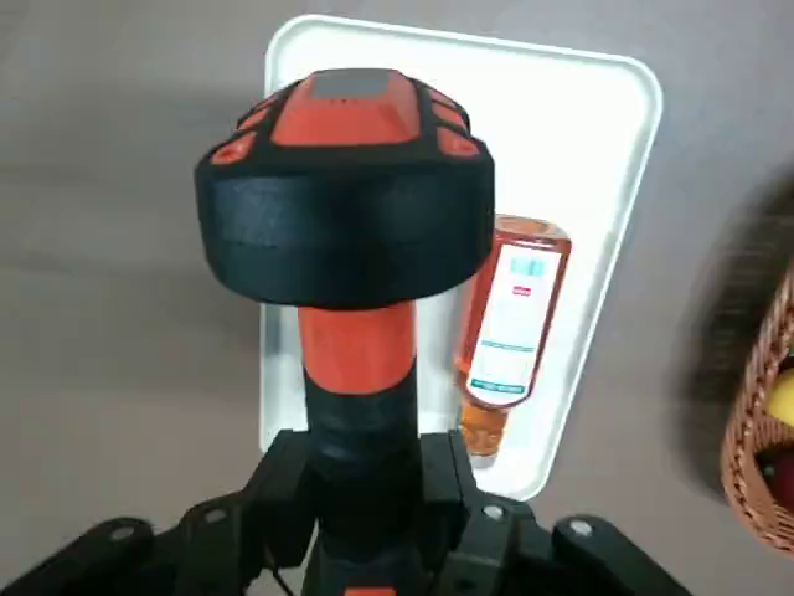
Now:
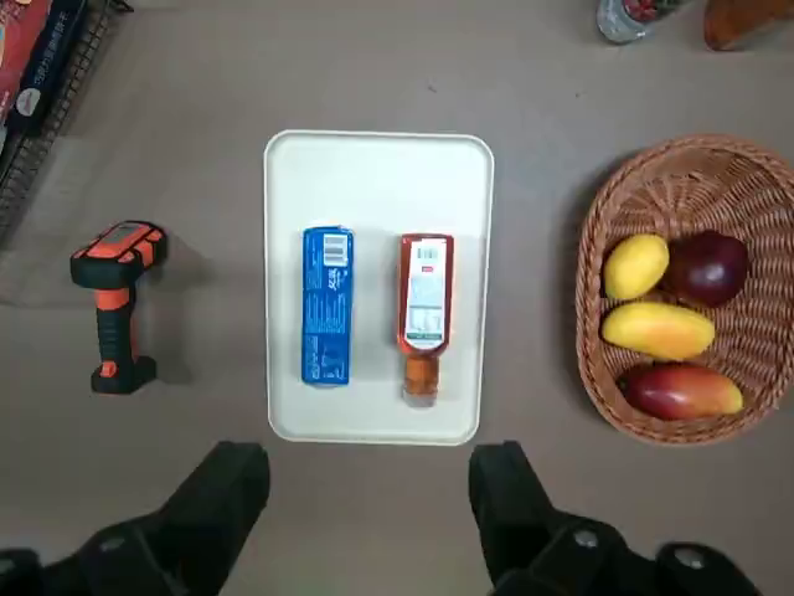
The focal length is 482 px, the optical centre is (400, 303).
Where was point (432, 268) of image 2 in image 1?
[529, 291]
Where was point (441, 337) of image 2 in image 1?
[522, 390]
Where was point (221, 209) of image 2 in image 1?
[200, 142]
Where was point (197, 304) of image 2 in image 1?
[167, 281]
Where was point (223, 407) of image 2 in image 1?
[205, 415]
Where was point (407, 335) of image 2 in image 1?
[471, 382]
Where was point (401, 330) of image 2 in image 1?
[463, 369]
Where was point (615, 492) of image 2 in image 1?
[707, 573]
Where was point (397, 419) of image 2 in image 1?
hidden
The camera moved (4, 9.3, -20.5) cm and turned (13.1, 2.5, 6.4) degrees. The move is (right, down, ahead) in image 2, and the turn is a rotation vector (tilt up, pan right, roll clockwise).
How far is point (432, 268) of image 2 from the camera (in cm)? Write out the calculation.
In image 1: (529, 291)
Lens distortion: small
With the camera's turn undone = (529, 291) rotated by (-13.1, -2.5, -6.4) degrees = (513, 388)
Shift in y = 388 − 268 = 120 px
Pixels from centre = 388 − 303 = 85 px
Depth = (focal length × move down − pixels from centre × move ahead) / shift = (482 × 9.3 − 85 × (-20.5)) / 120 = (4482.6 − (-1742.5)) / 120 = 6225.1 / 120 = 51.9 cm
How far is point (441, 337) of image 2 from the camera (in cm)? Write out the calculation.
In image 1: (522, 390)
Lens distortion: small
With the camera's turn undone = (522, 390) rotated by (-13.1, -2.5, -6.4) degrees = (523, 495)
Shift in y = 495 − 337 = 158 px
Pixels from centre = 495 − 303 = 192 px
Depth = (focal length × move down − pixels from centre × move ahead) / shift = (482 × 9.3 − 192 × (-20.5)) / 158 = (4482.6 − (-3936)) / 158 = 8418.6 / 158 = 53.3 cm
